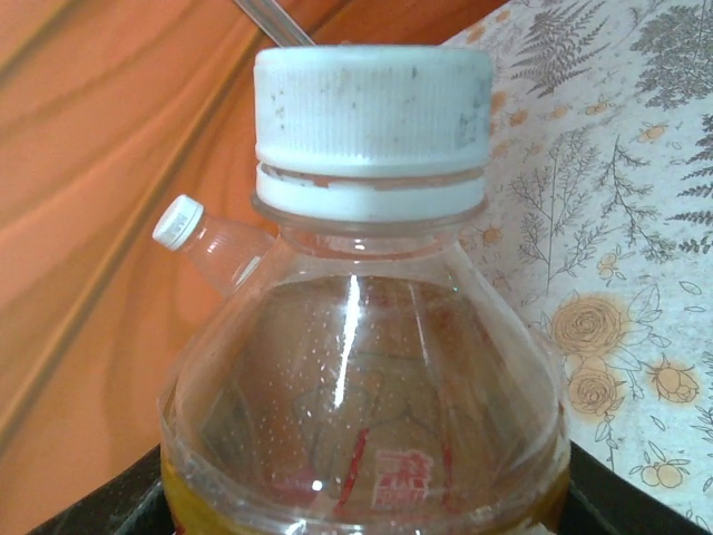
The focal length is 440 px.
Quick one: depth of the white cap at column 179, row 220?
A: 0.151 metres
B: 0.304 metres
B
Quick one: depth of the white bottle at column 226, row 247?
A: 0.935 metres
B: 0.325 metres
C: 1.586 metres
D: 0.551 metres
B
